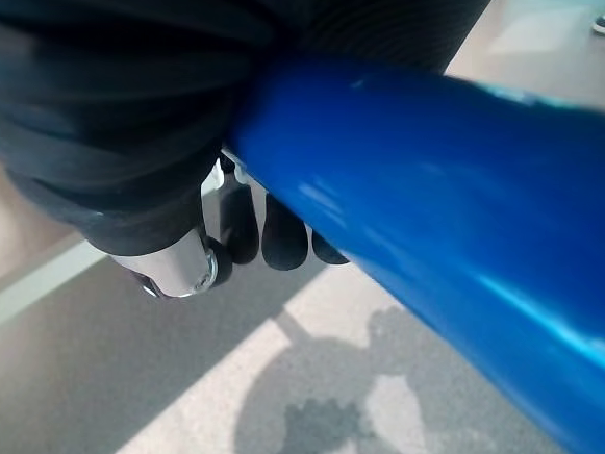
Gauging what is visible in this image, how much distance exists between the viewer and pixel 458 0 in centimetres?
7.9

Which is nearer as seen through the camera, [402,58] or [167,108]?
[167,108]

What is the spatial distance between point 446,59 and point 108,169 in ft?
0.306

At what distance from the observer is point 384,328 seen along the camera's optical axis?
0.316 metres

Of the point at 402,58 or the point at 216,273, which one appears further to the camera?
the point at 216,273

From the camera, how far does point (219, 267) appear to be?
12.0 cm

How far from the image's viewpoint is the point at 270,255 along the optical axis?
0.129 meters

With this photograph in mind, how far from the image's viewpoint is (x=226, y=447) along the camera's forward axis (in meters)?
0.276

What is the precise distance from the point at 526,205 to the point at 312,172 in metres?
0.038

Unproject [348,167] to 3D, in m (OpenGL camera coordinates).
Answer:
(0.009, 0.011, -0.062)

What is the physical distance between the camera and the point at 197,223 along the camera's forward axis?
0.313ft

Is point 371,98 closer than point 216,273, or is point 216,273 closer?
point 371,98

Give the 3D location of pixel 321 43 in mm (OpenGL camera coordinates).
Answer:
(4, 42, -77)

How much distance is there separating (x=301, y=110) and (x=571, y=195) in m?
0.047

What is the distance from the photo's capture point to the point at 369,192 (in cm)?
6.0

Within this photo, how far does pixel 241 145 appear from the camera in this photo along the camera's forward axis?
78 millimetres

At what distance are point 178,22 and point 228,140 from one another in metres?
0.030

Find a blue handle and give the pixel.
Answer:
[470,232]
